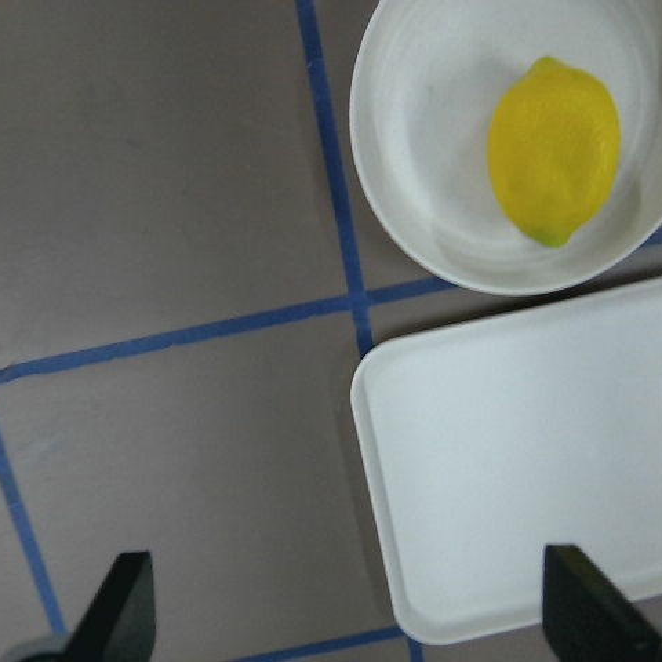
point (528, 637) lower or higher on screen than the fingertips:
lower
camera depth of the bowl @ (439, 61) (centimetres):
32.5
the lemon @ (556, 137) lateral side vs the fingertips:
right
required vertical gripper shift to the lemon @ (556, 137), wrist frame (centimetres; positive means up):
13.6
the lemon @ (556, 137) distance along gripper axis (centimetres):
17.9
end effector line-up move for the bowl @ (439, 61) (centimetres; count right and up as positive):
(6.0, 17.5)
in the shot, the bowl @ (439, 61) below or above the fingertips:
above
